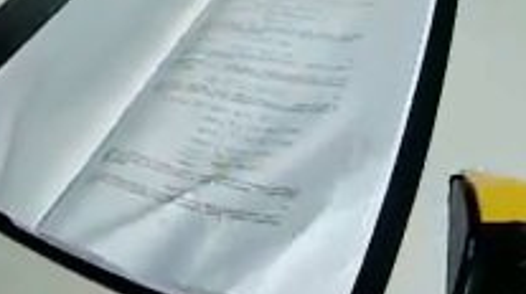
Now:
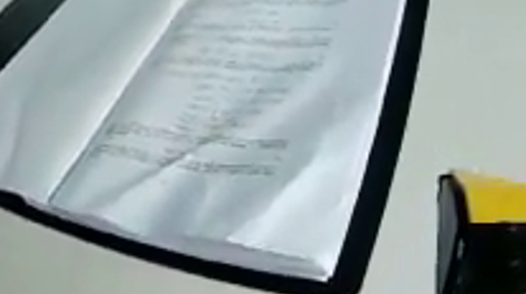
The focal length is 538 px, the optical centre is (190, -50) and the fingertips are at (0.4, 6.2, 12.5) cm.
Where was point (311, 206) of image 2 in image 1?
[317, 264]
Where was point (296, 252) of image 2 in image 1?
out of view
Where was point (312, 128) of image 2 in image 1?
[324, 176]
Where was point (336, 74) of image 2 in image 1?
[352, 118]
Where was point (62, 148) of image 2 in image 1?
[55, 168]
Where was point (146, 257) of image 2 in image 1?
out of view
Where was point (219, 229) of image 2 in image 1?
[219, 280]
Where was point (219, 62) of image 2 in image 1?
[226, 94]
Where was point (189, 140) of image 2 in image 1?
[190, 177]
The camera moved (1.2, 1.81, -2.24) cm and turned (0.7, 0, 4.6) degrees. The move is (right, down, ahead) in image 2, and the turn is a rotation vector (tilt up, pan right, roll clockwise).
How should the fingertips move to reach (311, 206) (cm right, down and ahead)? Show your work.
Same point in image 1: (317, 264)
Lens distortion: too large to triangulate
Depth ≈ 23.1 cm
Right of the camera ≈ 5.7 cm
Down from the camera ≈ 12.2 cm
From the fingertips = (right, down, depth) - fingertips = (5.7, 12.2, 23.1) - (0.4, 6.2, 12.5) = (5.3, 6.0, 10.6) cm
Between the fingers? no
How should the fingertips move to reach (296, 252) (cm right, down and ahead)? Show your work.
Same point in image 1: out of view, so can't triangulate
Depth ≈ 21.3 cm
Right of the camera ≈ 4.8 cm
Down from the camera ≈ 13.7 cm
From the fingertips = (right, down, depth) - fingertips = (4.8, 13.7, 21.3) - (0.4, 6.2, 12.5) = (4.4, 7.5, 8.8) cm
Between the fingers? no
